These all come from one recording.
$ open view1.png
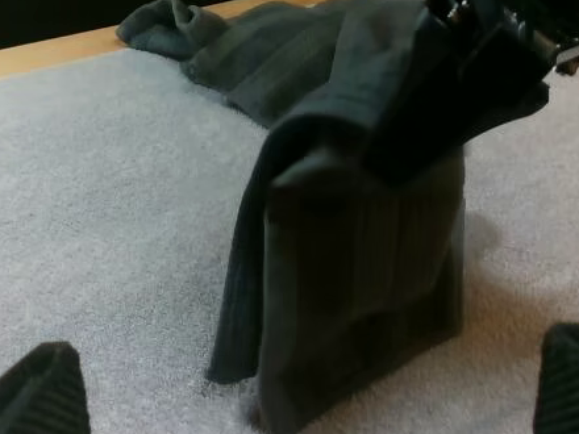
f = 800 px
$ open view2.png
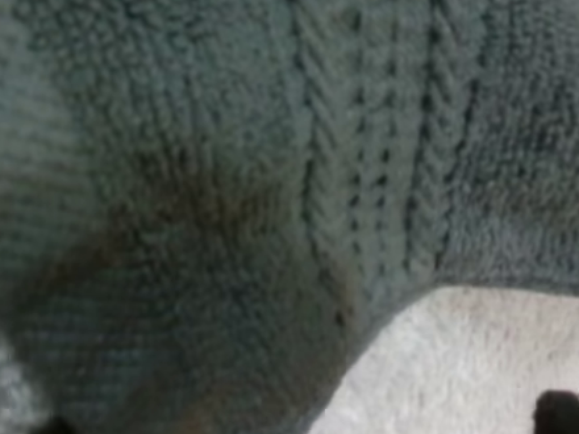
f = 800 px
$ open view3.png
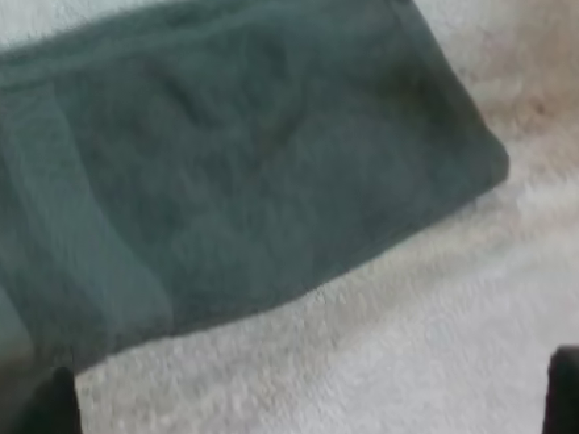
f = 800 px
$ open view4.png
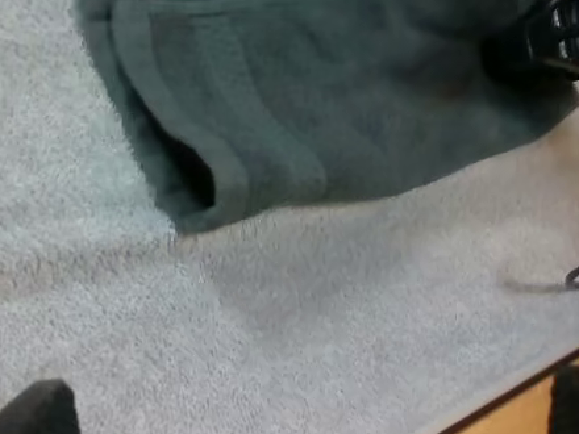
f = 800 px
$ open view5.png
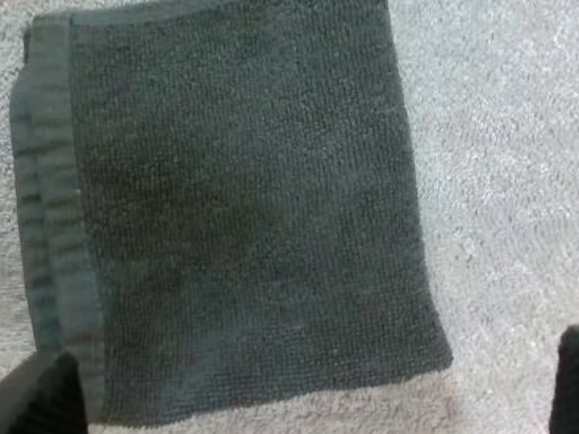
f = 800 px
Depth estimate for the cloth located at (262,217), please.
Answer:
About 11.6 inches
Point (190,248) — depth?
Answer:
About 11.7 inches
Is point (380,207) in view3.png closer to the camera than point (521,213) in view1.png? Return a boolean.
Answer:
True
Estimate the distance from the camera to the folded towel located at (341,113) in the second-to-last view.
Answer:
About 18.5 inches
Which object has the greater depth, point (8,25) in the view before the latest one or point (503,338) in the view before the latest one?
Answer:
Point (503,338) in the view before the latest one
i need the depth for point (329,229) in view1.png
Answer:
About 14.2 inches
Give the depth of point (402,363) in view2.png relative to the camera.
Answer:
About 6.4 inches
